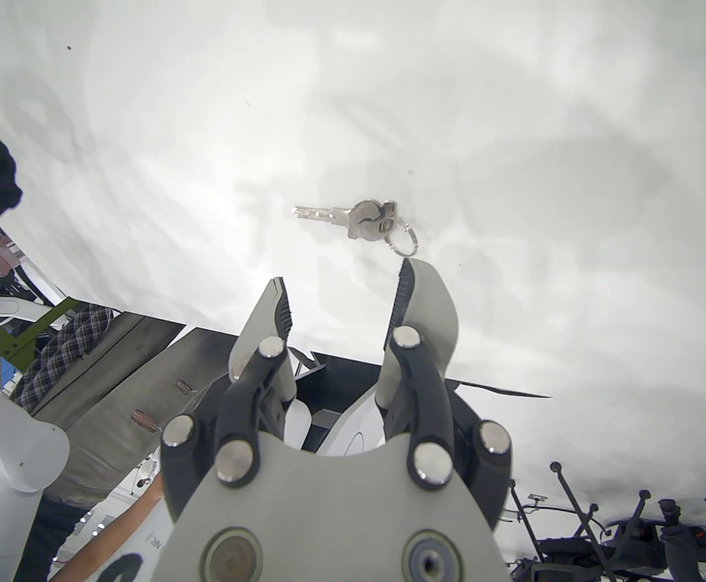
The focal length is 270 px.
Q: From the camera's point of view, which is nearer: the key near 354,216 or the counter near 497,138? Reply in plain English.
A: The counter is closer to the camera.
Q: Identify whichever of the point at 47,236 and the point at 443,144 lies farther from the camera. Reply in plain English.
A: the point at 47,236
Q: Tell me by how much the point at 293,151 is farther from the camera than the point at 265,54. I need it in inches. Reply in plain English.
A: 1.1 inches.
